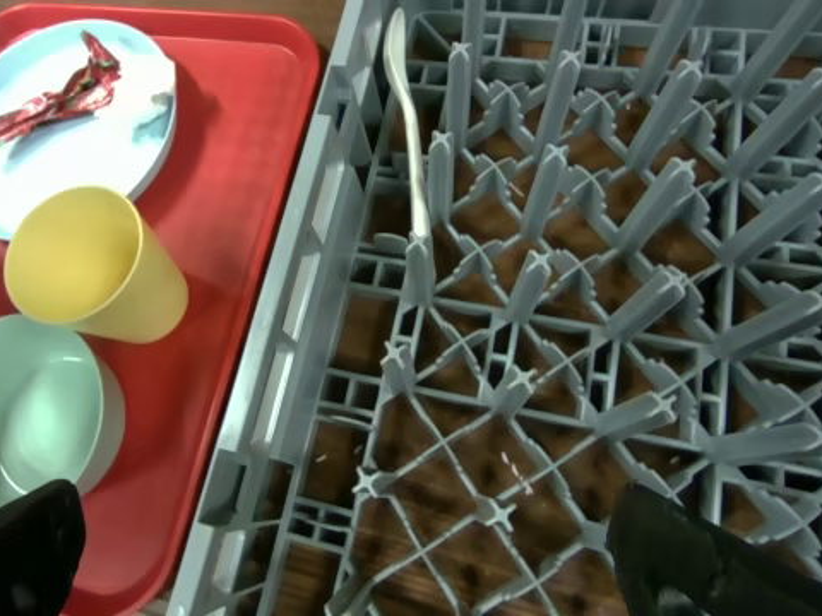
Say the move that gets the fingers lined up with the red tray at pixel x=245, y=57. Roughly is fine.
0.08 m left, 0.07 m up
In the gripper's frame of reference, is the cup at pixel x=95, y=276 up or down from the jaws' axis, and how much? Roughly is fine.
0.05 m down
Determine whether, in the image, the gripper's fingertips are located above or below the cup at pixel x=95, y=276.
below
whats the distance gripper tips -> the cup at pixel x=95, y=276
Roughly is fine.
approximately 0.28 m
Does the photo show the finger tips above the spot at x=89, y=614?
yes
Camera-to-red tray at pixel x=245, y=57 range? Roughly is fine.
approximately 0.41 m
